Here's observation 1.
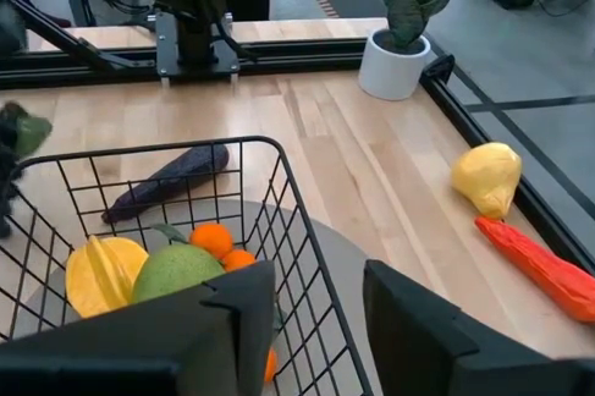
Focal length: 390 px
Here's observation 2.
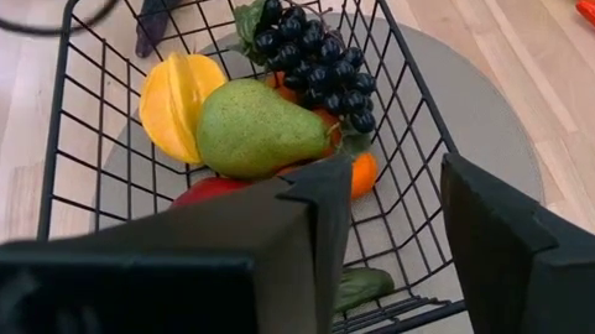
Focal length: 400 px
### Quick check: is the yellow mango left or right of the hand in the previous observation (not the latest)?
right

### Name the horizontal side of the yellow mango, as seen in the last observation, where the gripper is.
right

